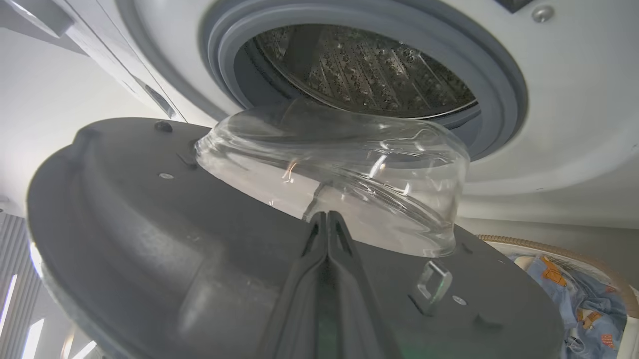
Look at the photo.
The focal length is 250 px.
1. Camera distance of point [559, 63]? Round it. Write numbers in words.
Twelve centimetres
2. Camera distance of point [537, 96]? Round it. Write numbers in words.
Sixteen centimetres
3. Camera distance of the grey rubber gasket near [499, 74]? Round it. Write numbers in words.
Fifteen centimetres
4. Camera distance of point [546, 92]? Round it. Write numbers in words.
Fifteen centimetres
